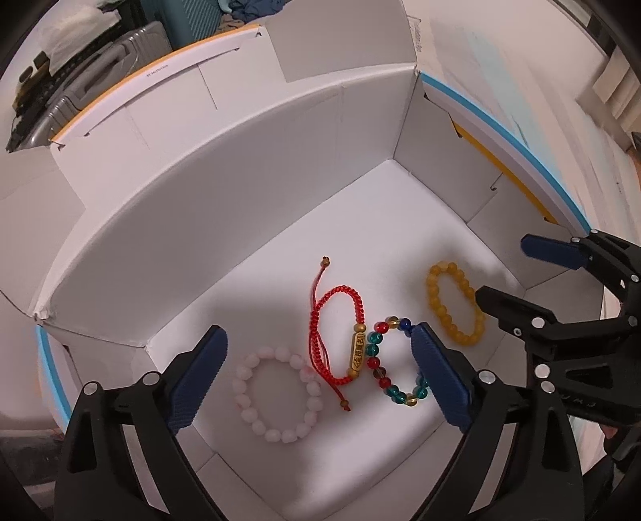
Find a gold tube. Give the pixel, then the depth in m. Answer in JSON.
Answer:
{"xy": [358, 351], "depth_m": 0.174}

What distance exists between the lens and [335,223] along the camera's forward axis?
22.1 cm

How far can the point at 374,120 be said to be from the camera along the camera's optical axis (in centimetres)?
17.9

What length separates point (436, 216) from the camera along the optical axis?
228mm

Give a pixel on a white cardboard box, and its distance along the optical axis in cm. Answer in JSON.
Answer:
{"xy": [240, 192], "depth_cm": 14.4}

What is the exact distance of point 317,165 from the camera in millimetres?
179

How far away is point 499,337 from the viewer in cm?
18.3

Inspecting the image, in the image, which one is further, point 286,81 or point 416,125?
point 286,81

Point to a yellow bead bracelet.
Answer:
(454, 306)

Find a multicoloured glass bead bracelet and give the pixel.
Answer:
(390, 360)

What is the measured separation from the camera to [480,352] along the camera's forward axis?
7.00 inches

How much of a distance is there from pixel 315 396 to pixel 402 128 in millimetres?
257

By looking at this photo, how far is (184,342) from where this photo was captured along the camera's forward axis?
17.7cm

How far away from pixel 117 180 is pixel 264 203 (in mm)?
233

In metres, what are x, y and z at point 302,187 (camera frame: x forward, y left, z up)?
(0.188, 0.012, 0.060)

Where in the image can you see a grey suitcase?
(80, 95)

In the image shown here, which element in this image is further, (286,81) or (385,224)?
(286,81)

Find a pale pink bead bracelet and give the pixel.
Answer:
(277, 394)

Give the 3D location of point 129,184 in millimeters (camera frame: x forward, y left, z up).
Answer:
(235, 241, 101)

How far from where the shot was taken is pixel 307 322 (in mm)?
187

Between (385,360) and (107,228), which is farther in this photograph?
(385,360)

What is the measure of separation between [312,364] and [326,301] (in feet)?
0.17

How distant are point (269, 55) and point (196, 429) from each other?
45.6cm
